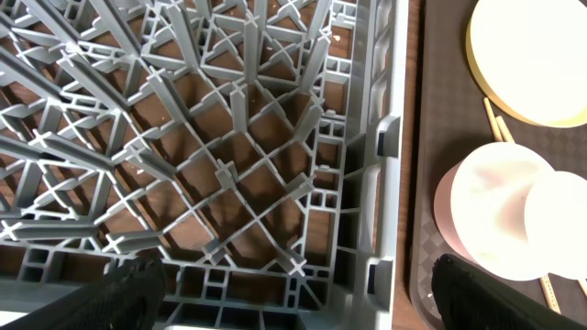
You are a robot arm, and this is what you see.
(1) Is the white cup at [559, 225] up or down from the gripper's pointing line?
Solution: down
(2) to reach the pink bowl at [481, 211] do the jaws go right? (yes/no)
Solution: yes
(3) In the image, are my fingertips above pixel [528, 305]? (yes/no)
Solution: yes
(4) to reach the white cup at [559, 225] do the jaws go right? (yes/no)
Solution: yes
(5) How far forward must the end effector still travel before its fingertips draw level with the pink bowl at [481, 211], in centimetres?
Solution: 12.7 centimetres
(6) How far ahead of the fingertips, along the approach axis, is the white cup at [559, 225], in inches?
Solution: 3.9 inches
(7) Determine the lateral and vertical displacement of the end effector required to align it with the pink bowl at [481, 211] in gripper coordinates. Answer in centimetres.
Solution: 15.0 centimetres to the right / 6.6 centimetres down
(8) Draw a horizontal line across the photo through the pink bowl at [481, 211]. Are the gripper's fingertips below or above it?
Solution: below
